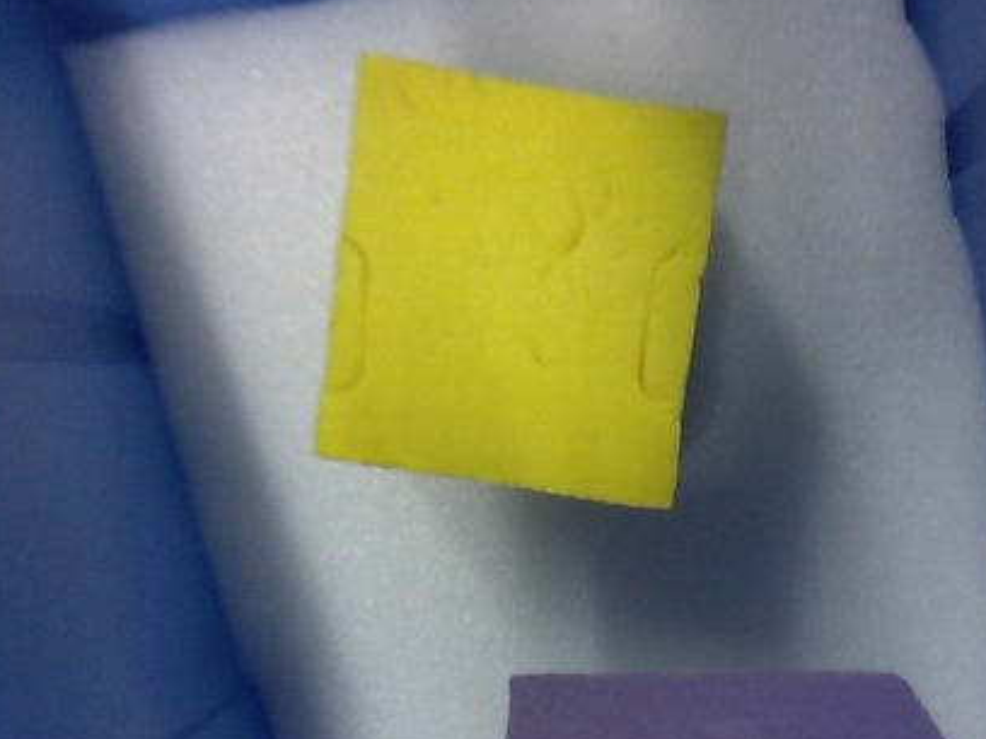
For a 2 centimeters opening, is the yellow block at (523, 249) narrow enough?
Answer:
No.
